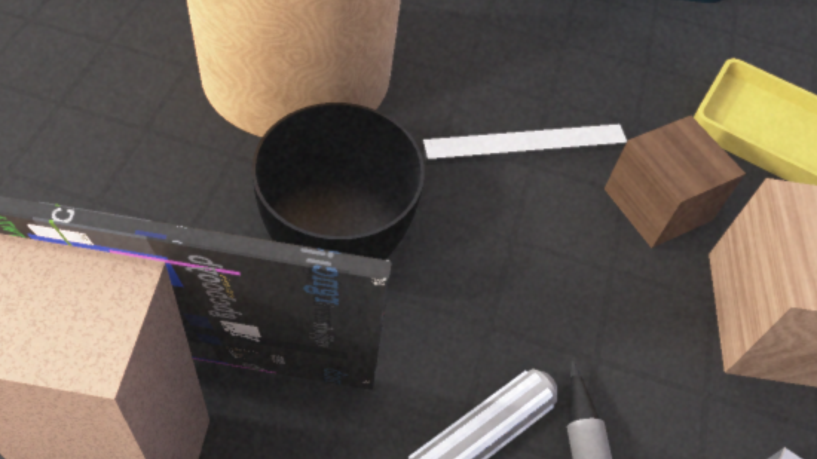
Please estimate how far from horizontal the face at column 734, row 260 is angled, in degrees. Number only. 90
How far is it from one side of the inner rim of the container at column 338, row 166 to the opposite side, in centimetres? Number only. 6.0
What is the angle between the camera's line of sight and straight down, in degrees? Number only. 34
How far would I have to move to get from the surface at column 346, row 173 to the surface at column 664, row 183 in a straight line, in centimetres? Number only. 12.3
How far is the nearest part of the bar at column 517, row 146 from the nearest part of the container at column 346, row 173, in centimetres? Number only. 1.7
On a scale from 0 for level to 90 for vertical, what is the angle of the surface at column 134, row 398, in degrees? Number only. 90
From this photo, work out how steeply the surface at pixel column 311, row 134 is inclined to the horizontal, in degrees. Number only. 84
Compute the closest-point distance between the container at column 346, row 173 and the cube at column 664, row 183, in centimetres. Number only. 8.1
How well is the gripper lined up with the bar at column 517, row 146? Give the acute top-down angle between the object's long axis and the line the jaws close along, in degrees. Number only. 8
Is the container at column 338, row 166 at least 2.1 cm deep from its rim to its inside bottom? Yep
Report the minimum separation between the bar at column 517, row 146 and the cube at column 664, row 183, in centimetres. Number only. 1.4
